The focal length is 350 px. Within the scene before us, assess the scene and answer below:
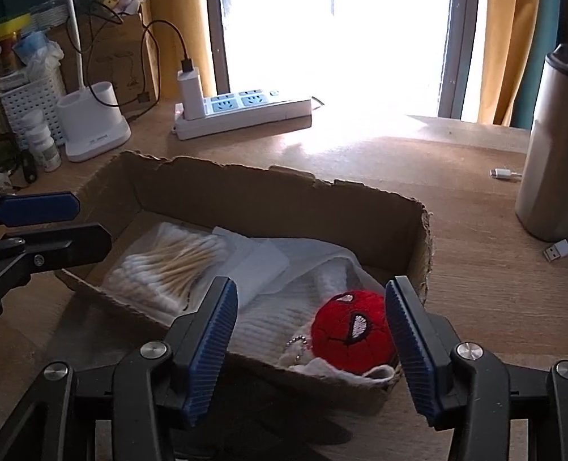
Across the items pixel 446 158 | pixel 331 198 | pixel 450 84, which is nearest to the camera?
pixel 331 198

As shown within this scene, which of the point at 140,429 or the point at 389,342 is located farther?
the point at 389,342

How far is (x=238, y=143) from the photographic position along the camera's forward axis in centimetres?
41.9

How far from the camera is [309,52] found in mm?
1164

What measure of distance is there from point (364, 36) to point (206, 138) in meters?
0.938

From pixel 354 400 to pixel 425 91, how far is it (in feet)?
4.192

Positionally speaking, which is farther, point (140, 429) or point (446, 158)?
point (446, 158)

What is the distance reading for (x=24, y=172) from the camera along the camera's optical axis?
0.389m

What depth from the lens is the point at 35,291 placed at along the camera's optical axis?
262 mm

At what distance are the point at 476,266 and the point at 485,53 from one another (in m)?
0.740

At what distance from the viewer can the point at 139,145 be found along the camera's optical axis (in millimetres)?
437

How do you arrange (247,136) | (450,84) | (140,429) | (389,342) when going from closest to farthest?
(140,429)
(389,342)
(247,136)
(450,84)

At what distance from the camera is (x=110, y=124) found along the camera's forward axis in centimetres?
45.3

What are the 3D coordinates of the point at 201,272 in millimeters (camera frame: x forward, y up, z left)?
(240, -30, 58)

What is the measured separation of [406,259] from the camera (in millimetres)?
234

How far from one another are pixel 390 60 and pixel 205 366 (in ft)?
4.223

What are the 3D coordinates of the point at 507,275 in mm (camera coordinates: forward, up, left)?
(234, -41, -174)

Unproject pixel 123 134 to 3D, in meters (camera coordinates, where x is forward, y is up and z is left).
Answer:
(0.439, 0.127, 0.227)

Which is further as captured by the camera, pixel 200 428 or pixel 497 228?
pixel 497 228

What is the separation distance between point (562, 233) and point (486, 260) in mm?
82

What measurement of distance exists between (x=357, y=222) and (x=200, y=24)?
50.6 centimetres

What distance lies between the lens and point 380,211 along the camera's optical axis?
0.730 ft

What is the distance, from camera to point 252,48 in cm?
116.1
